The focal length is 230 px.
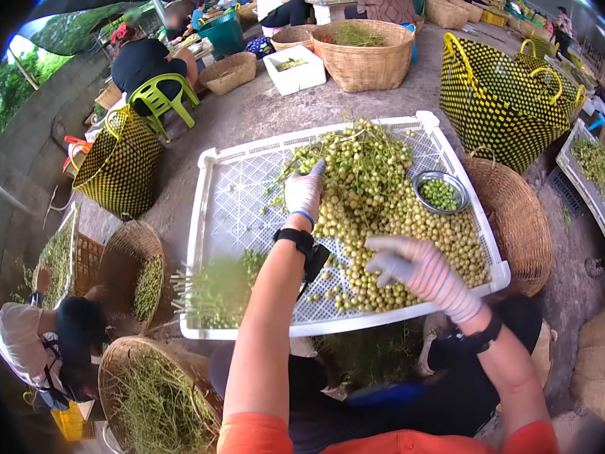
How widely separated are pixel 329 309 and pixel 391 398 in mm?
336

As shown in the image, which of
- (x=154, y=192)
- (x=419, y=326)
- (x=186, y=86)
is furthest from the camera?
(x=186, y=86)

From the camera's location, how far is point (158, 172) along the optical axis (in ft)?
4.10

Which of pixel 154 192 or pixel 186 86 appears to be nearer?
pixel 154 192

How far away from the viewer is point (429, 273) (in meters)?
0.24

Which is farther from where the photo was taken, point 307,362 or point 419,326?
point 419,326

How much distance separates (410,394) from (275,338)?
521 mm

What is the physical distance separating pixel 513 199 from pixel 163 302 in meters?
1.45

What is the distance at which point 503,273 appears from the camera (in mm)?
381

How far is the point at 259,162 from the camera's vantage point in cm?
73.9

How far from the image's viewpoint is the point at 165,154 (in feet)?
4.35

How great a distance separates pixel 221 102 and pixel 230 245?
158.0 cm

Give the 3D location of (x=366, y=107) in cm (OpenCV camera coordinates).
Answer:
(36.4, -70.0, 119.5)

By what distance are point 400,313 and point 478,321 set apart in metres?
0.23

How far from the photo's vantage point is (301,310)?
1.671 ft

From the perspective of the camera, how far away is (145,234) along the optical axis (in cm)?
90.5

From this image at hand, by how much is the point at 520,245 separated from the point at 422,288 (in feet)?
2.83

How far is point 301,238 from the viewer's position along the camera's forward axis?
36.5 cm

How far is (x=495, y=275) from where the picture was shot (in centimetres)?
40.7

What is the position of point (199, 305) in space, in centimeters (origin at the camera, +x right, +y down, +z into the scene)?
(-25.2, 18.8, 50.2)

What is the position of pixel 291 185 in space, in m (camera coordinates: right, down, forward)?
(-0.022, -0.082, 0.457)

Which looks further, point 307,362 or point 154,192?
point 154,192

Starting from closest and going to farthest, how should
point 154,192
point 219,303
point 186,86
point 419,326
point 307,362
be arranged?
point 219,303, point 307,362, point 419,326, point 154,192, point 186,86
